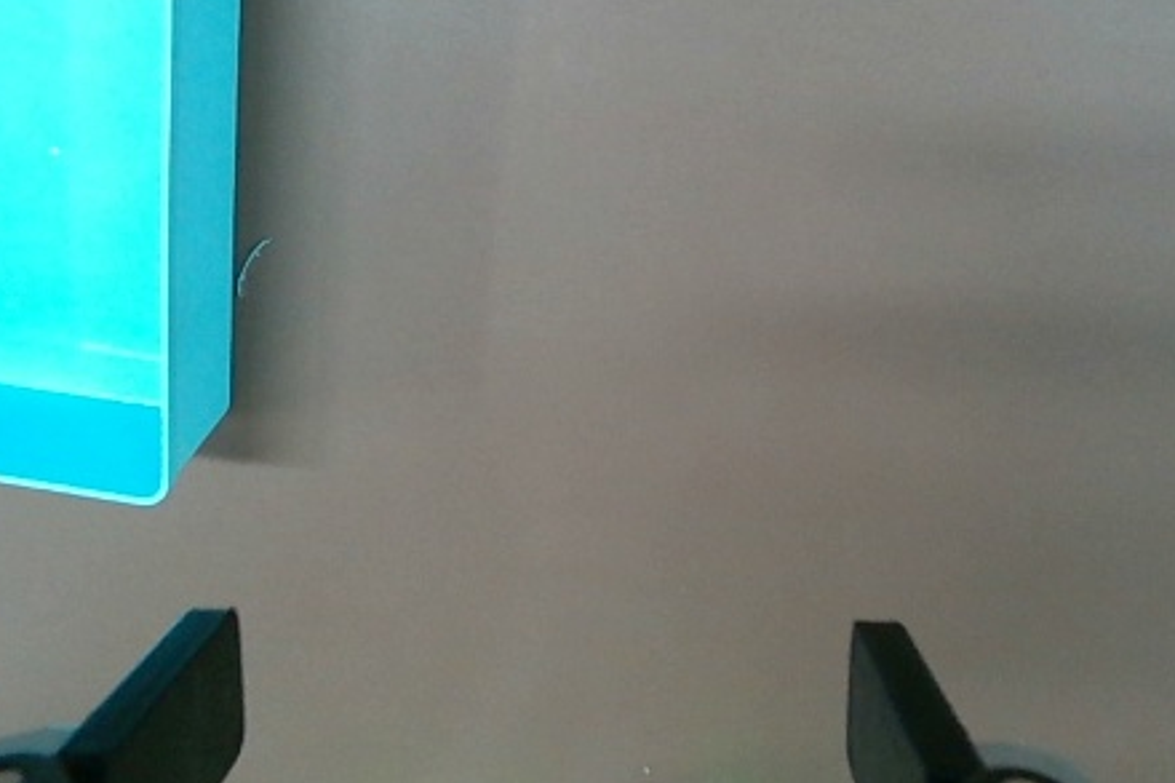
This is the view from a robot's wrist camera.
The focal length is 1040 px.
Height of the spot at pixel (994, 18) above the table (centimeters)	0
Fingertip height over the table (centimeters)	44
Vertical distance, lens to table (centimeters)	59
